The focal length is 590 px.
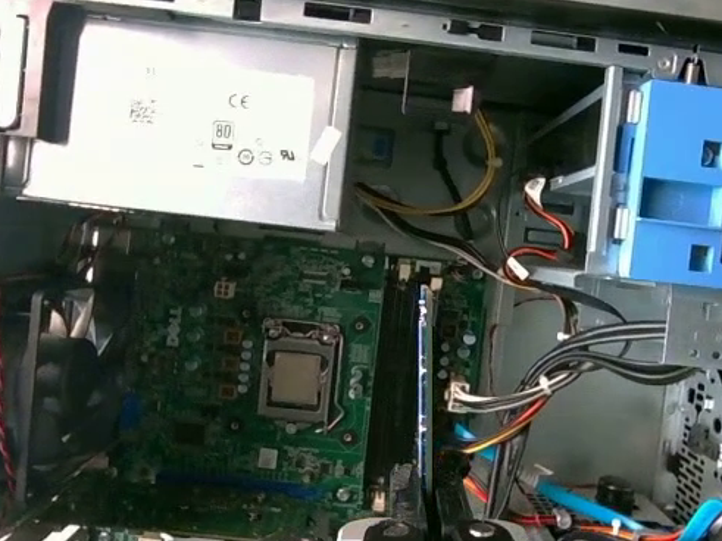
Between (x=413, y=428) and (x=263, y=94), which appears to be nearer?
(x=263, y=94)

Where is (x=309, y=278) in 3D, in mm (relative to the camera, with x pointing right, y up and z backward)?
(-34, -5, -391)

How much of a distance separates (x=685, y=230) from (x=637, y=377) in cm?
9.6

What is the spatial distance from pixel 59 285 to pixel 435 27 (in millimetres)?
205

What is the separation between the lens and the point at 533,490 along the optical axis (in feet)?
1.169

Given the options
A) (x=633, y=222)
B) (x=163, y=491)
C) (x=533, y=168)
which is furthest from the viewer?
(x=163, y=491)

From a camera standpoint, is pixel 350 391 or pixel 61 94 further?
pixel 350 391

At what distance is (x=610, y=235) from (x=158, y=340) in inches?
11.48

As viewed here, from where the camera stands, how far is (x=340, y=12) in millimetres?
237

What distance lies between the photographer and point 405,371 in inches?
15.19

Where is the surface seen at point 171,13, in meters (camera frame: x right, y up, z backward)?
(-0.077, 0.104, -0.238)

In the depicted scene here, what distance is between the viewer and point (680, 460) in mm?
395

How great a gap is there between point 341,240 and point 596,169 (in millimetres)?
195

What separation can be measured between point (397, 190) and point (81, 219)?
0.637ft

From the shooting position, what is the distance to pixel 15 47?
0.234 metres

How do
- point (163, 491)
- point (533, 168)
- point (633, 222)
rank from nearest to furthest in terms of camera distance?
point (633, 222) → point (533, 168) → point (163, 491)

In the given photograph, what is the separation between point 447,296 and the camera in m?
0.389

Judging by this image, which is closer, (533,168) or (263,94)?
(263,94)

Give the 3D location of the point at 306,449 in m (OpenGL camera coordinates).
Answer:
(-0.036, -0.120, -0.395)

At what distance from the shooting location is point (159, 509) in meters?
0.347

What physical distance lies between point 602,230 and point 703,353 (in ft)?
0.228

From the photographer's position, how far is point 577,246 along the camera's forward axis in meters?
0.313

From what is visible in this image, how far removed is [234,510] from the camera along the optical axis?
353 millimetres
